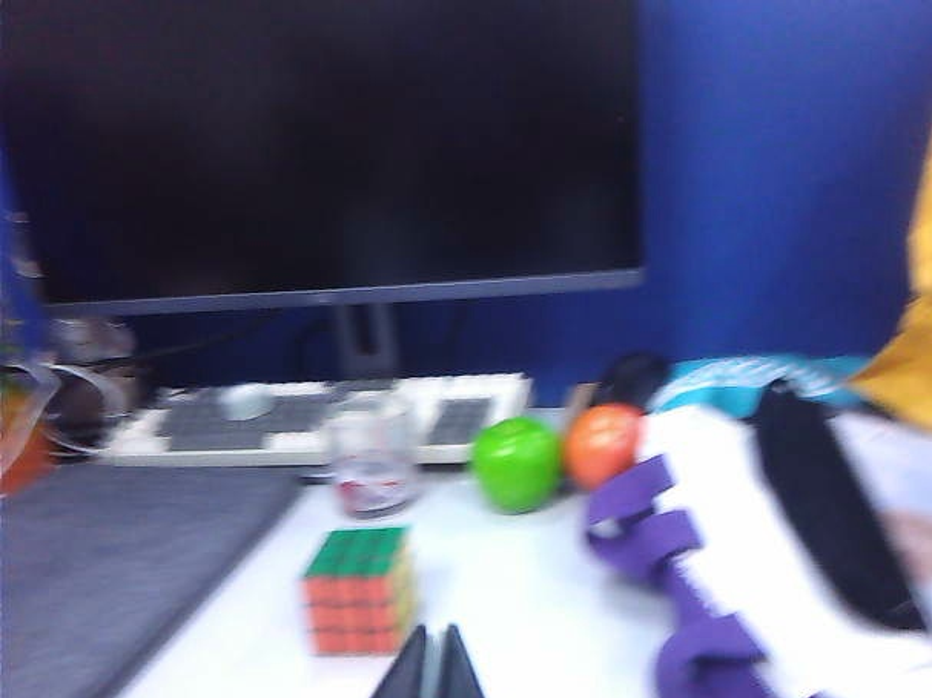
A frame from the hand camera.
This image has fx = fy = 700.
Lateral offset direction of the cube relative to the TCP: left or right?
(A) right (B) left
(B)
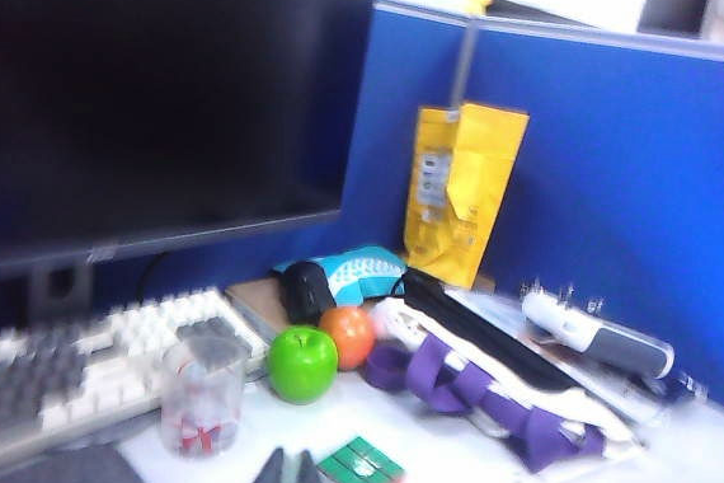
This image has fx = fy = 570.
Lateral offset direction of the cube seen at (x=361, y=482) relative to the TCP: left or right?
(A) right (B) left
(A)
